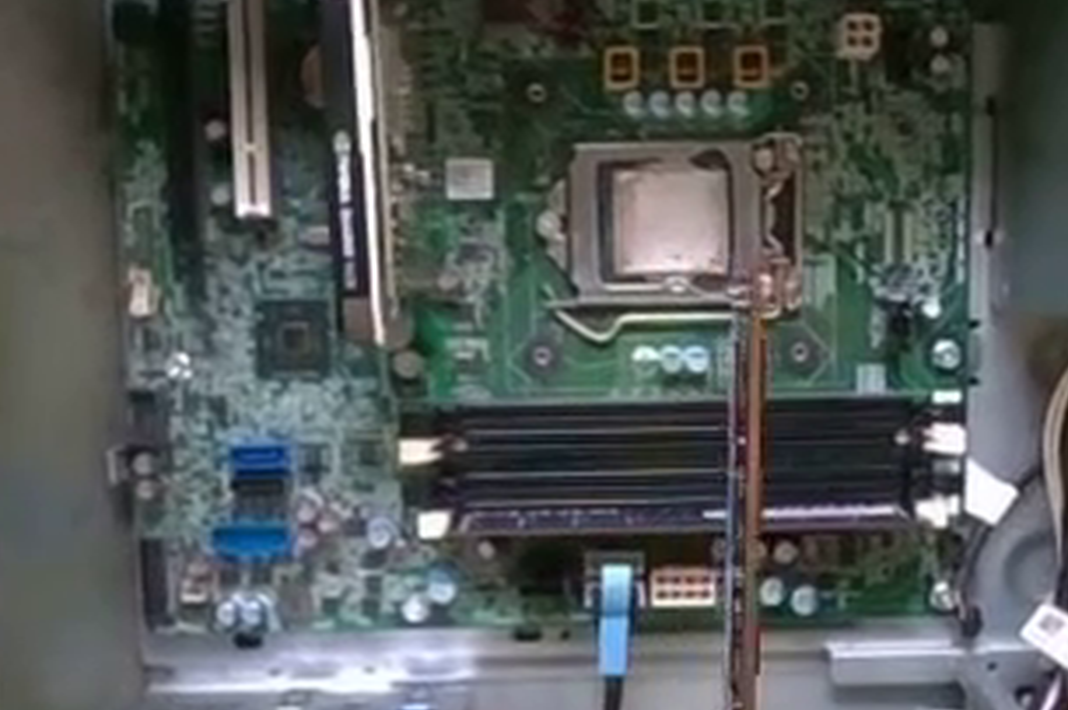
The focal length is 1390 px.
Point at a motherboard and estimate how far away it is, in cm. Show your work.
Position in the image: (646, 64)
Endpoints: (121, 202), (965, 182)
Apparent size = √((965 - 121)² + (202 - 182)²) = 844 px
True size ≈ 24.3 cm
Depth = focal length × true size / apparent size = 1390 × 24.3 / 844 = 40.0 cm
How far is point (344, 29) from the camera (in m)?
0.325
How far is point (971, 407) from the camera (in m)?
0.419
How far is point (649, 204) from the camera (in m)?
0.395
